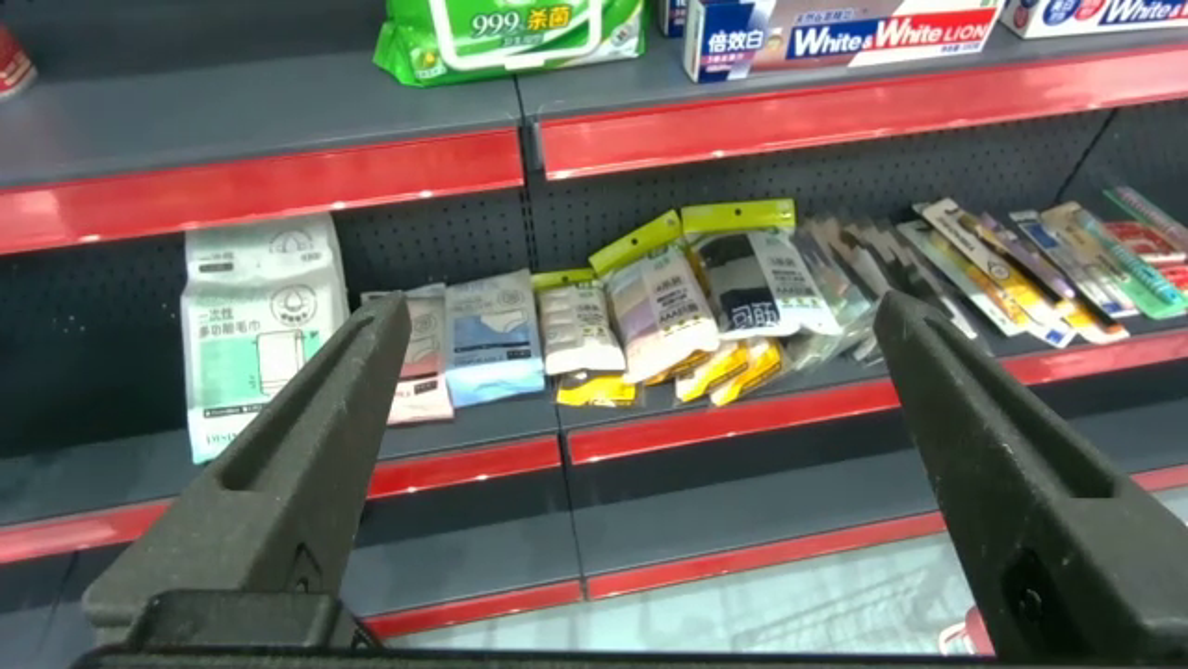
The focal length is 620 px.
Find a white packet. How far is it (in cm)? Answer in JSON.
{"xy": [266, 294], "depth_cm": 74.4}
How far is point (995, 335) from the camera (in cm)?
83.1
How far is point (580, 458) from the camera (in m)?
0.77
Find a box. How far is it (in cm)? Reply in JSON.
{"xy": [752, 38], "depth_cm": 43.6}
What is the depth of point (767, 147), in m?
0.45
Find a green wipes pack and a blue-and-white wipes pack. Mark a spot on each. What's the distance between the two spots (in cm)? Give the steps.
Green wipes pack: at (451, 39), depth ≈ 43.7 cm
Blue-and-white wipes pack: at (492, 335), depth ≈ 79.9 cm
Offset in the image plane ≈ 20.9 cm
Depth offset = 79.9 - 43.7 = 36.2 cm
Total distance = √(offset in the image plane² + depth offset²) = √(20.9² + 36.2²) = 41.8 cm
